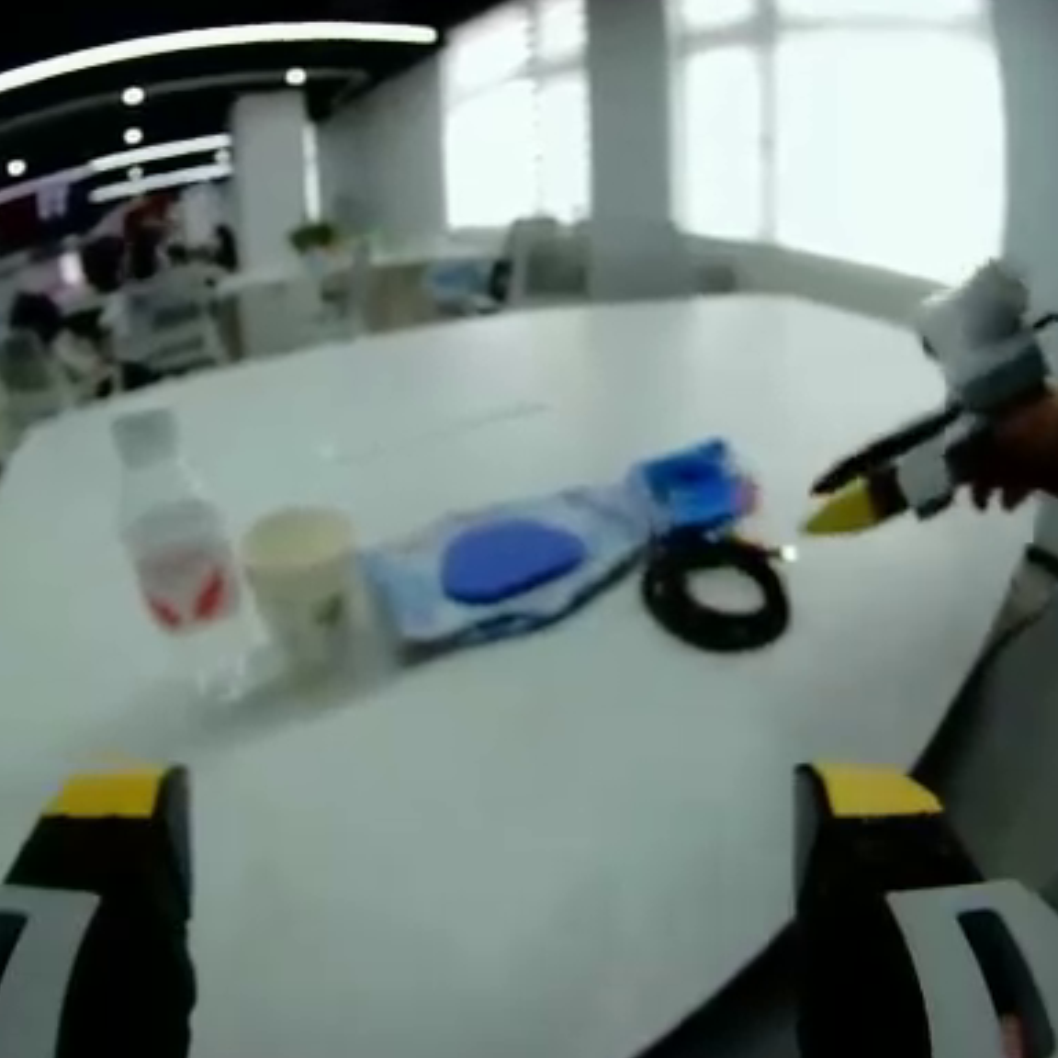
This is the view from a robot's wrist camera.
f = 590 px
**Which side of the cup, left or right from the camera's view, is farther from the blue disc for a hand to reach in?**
Left

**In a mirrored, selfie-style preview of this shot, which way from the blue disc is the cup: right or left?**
Right

